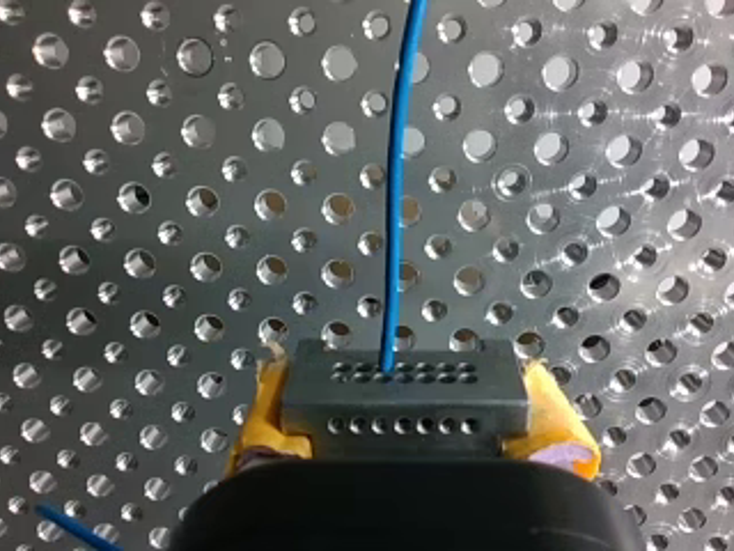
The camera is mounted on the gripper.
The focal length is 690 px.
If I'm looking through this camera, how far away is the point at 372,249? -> Depth: 20.7 cm.
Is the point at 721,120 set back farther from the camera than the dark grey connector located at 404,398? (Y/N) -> Y
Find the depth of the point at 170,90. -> Maybe 19.9 cm.
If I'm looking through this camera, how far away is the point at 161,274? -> It's roughly 21.5 cm from the lens.
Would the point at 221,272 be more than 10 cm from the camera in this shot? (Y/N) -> Y
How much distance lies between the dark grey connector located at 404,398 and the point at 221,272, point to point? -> About 10.9 cm.
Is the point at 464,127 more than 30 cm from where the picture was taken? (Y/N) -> N
